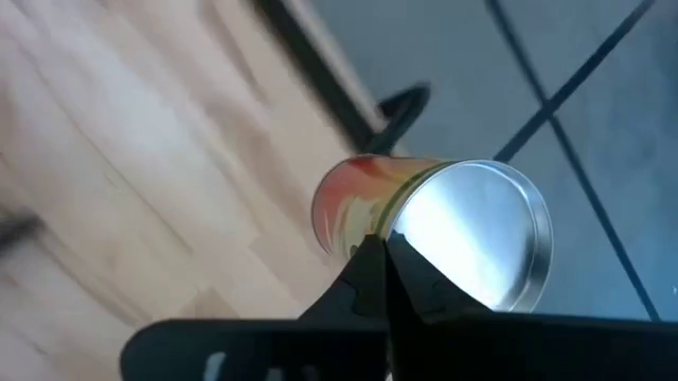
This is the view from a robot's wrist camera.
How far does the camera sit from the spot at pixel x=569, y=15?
Approx. 170.8 centimetres
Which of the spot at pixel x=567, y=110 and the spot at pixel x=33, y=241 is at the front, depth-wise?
The spot at pixel x=33, y=241
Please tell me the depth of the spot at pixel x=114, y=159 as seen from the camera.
Approx. 26.1 centimetres
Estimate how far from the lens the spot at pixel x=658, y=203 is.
Approx. 201.5 centimetres
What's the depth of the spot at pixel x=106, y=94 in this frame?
Approx. 25.9 centimetres
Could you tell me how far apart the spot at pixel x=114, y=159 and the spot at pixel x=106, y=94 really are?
Approx. 4.9 centimetres
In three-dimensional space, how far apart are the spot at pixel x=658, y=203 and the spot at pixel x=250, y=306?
Approx. 258.8 centimetres
